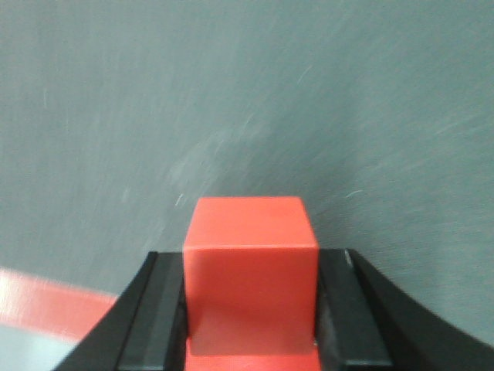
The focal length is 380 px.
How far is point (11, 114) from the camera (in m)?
0.309
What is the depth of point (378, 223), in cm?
23.0
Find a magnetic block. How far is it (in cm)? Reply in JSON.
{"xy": [251, 250], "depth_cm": 9.3}
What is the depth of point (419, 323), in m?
0.079
